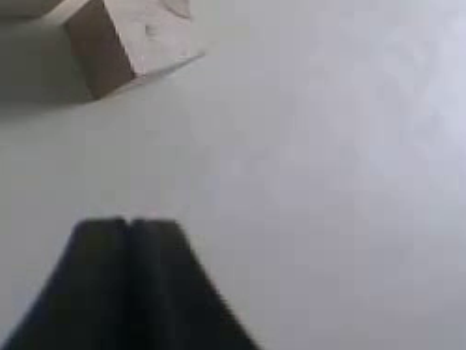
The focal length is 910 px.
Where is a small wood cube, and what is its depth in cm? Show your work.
Position in the image: (133, 34)
Edges: (75, 55), (190, 12)
Size in the image = √((190 − 75)² + (55 − 12)²) = 123 px
Actual size ≈ 5.4 cm
Depth = focal length × actual size ÷ size in the image = 910 × 5.4 ÷ 123 = 40.0 cm
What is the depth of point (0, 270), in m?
0.362
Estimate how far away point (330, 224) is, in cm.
43.9
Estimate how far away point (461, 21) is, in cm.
52.5
